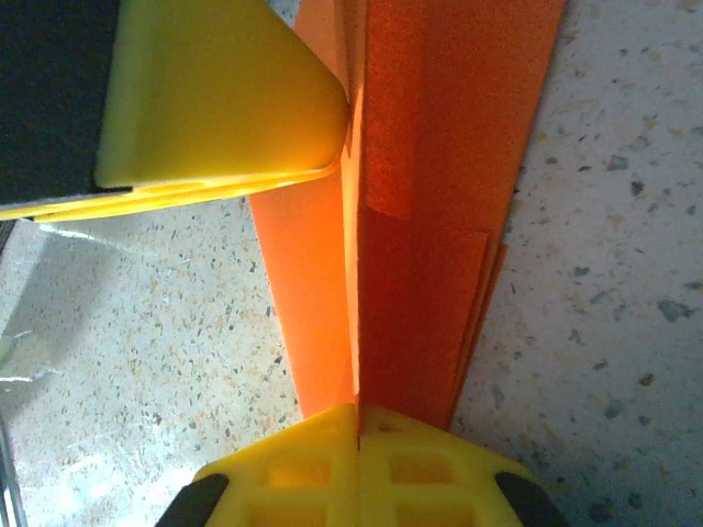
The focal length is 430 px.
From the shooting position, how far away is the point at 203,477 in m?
0.063

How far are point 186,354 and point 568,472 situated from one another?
0.425 feet

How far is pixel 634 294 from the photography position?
0.233 feet

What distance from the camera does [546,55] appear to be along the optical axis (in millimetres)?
85

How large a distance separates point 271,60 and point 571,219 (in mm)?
59

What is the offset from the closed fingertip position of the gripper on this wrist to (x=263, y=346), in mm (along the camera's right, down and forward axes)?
(-29, -11, 37)

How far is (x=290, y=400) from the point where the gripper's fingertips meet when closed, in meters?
0.032

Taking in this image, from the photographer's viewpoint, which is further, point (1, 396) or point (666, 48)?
point (1, 396)

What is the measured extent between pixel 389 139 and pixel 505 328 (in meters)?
0.048

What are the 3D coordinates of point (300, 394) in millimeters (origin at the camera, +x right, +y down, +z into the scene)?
(-14, 34, 116)

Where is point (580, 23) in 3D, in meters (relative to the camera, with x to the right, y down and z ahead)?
(0.045, -0.048, 0.084)

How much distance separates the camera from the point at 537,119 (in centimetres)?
8.6

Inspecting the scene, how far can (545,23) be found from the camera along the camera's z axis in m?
0.086

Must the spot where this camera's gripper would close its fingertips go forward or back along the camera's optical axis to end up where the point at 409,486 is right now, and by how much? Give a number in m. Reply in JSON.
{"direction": "back", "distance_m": 0.033}

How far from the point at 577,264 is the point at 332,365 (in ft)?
0.203

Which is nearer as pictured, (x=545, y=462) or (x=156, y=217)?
(x=545, y=462)

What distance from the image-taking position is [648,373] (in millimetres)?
68

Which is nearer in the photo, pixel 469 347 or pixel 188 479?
pixel 469 347

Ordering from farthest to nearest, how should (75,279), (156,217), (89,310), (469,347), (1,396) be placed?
1. (1,396)
2. (75,279)
3. (89,310)
4. (156,217)
5. (469,347)

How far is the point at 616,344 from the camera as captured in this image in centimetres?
7.1

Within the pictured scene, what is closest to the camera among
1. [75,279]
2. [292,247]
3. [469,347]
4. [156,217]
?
[469,347]

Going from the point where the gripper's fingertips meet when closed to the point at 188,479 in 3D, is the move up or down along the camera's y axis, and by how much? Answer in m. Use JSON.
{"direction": "down", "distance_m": 0.037}

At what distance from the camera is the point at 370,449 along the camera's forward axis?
0.230 ft

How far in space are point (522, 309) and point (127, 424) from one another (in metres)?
0.169

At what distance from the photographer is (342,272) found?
0.368 feet

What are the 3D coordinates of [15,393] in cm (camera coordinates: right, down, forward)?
(-22.8, 8.5, 28.8)

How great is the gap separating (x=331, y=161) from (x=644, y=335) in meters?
0.060
